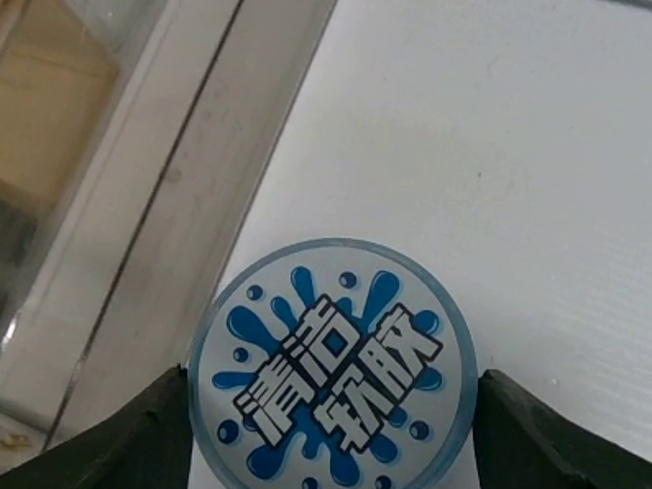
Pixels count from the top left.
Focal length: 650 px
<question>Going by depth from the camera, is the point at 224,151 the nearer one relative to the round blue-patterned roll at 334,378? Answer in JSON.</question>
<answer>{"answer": false}</answer>
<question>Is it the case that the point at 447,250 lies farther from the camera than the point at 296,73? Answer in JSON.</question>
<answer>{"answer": false}</answer>
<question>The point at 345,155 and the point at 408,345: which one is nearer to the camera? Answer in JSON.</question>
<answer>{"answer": "point at 408,345"}</answer>
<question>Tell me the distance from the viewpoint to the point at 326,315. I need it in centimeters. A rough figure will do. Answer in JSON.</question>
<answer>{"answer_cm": 14}</answer>
